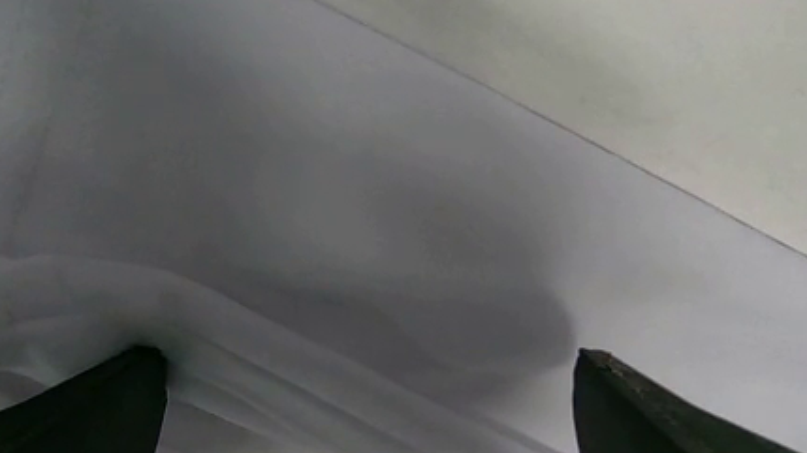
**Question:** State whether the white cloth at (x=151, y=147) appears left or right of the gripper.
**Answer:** Left

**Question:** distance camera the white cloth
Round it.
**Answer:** 5 inches

